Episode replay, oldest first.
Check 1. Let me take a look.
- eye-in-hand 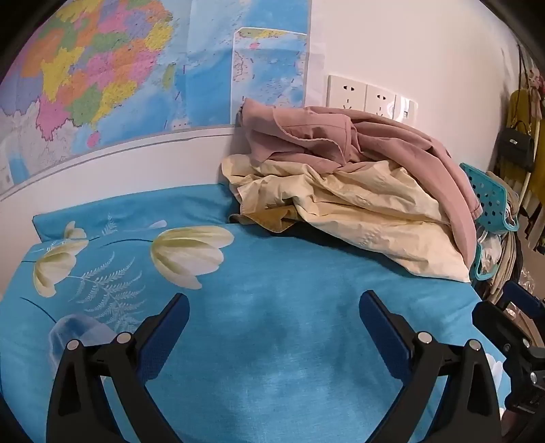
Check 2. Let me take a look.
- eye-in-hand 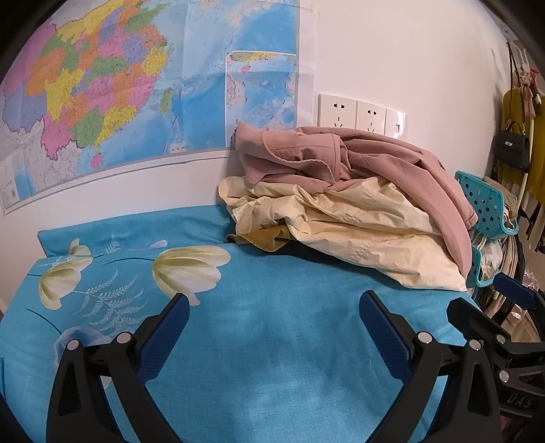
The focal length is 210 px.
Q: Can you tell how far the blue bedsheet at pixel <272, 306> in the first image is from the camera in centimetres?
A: 22.7
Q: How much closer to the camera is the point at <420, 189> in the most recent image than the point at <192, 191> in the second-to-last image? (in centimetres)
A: 15.8
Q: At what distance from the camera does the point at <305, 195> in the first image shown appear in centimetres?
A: 25.3
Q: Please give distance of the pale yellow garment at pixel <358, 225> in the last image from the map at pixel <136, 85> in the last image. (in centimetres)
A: 44.5
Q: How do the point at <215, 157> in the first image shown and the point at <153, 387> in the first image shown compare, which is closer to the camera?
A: point at <153, 387> in the first image shown
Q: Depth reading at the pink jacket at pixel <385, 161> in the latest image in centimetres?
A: 24.9
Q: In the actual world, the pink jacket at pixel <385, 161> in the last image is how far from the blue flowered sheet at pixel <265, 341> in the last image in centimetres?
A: 27.8
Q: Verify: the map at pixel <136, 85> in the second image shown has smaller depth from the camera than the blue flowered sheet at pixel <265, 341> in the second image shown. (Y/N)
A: N.
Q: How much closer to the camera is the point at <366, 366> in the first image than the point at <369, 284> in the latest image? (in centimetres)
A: 10.5
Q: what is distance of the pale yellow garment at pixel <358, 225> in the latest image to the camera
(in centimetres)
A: 25.4
